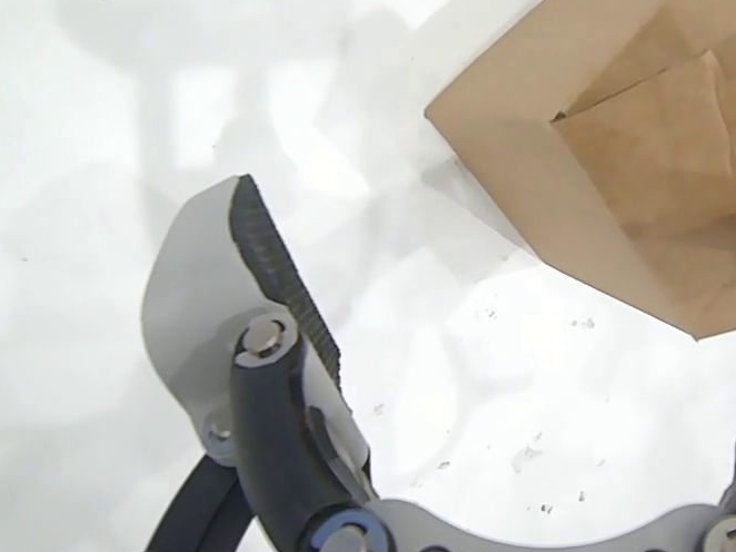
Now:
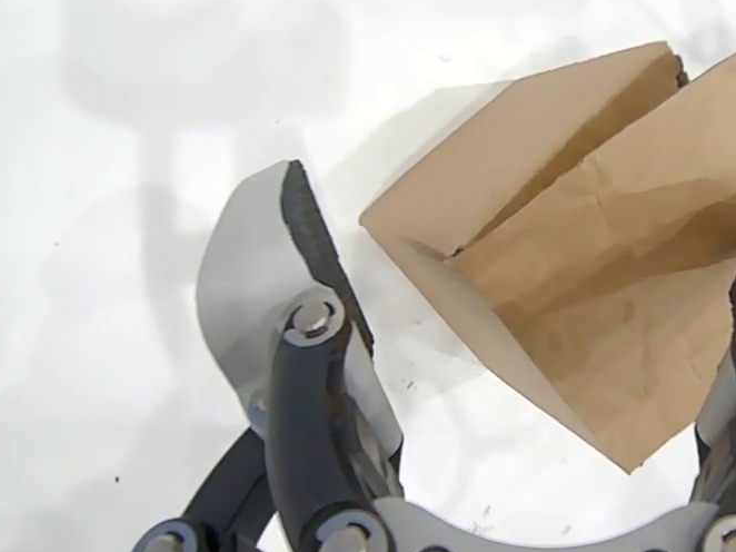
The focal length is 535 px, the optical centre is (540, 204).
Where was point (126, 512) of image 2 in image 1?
hidden
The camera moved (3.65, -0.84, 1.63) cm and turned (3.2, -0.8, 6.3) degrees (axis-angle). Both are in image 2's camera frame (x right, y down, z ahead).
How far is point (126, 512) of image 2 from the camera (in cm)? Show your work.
Same point in image 1: hidden, so can't triangulate
Depth ≈ 14.4 cm
